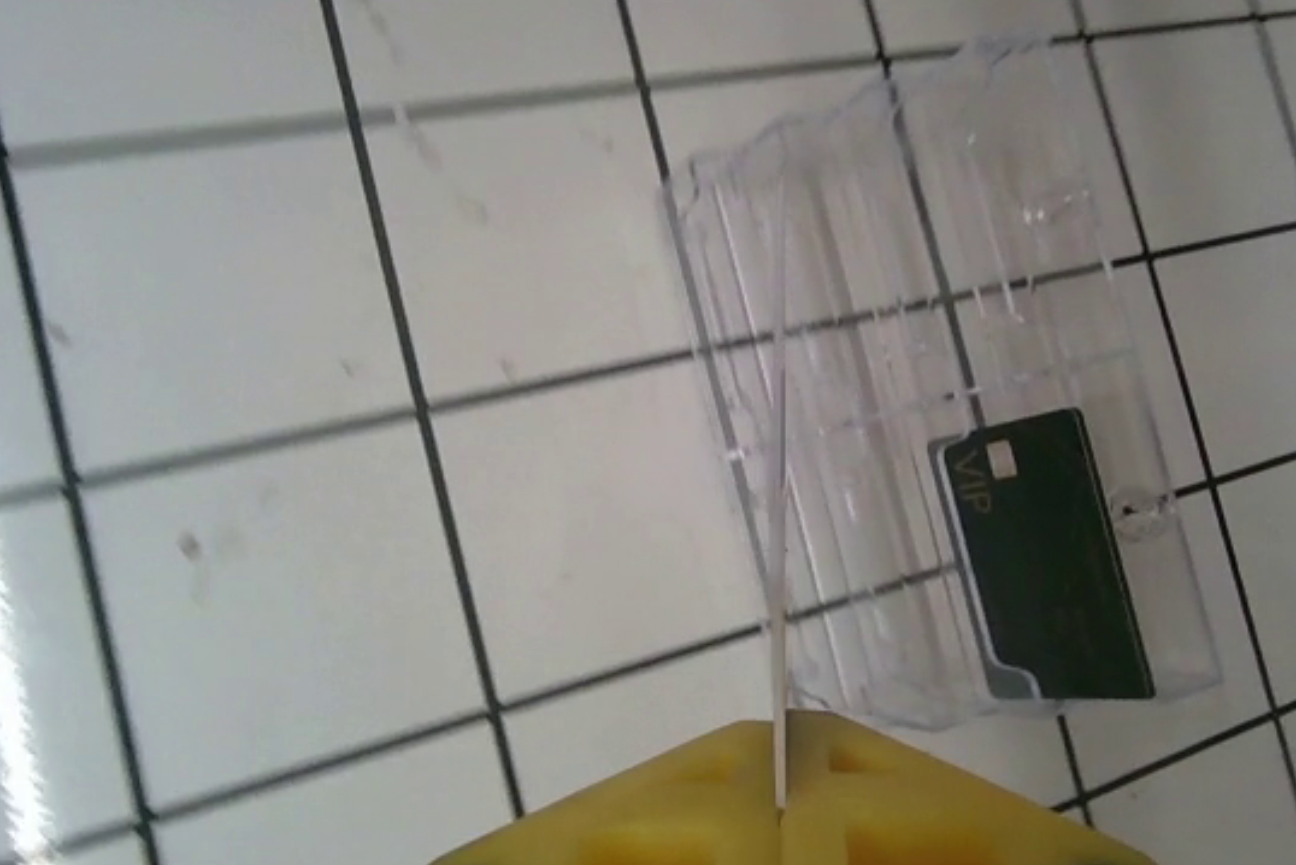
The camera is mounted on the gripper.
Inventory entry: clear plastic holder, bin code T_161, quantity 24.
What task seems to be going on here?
Placing cards in a holder, it seems.
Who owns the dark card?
Can't tell from the photo.
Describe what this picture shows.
A yellow gripper holds a thin, flat item seen edge-on above a clear plastic holder with a dark green card in it, on a white surface with a dark grid.
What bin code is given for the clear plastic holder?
T_161
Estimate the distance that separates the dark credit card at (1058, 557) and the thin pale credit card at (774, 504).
The distance from the dark credit card at (1058, 557) to the thin pale credit card at (774, 504) is 10.2 cm.
